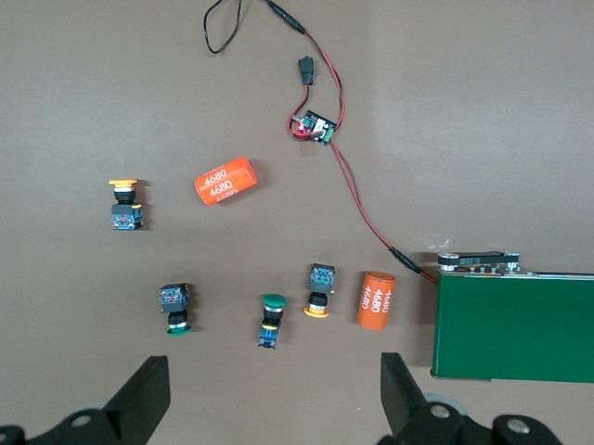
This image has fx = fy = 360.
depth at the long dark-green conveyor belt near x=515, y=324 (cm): 49
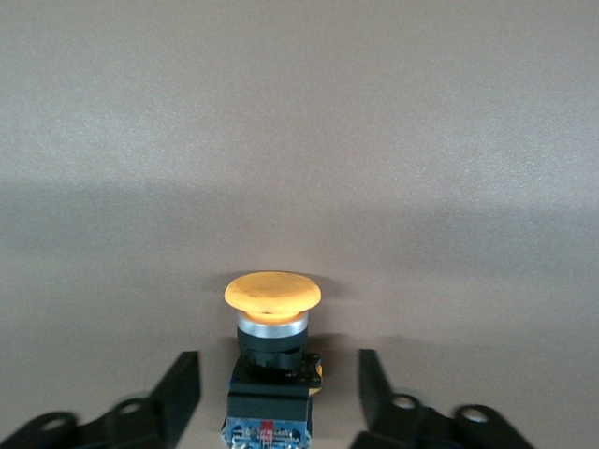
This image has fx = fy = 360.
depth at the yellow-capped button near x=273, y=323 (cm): 14
